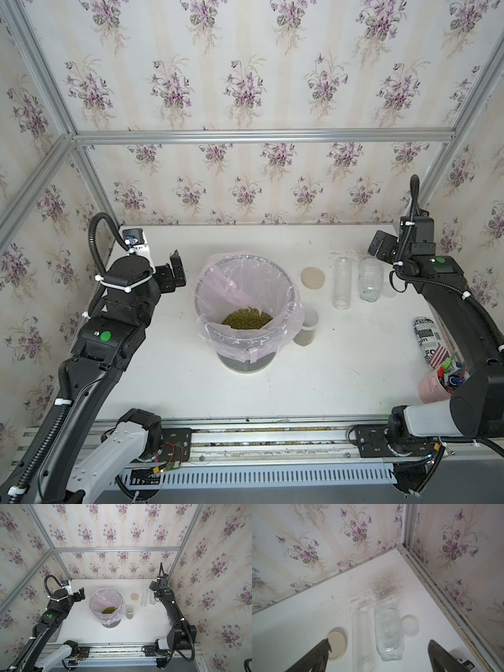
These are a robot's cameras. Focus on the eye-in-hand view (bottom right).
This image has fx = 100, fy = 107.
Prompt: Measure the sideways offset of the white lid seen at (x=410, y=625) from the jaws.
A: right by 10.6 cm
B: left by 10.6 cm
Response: A

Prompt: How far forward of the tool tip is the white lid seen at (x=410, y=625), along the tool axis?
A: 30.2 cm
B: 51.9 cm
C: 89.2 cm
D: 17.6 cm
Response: D

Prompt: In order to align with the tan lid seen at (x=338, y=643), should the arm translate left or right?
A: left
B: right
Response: A

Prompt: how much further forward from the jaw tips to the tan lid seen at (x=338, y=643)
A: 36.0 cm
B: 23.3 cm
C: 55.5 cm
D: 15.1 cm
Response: D

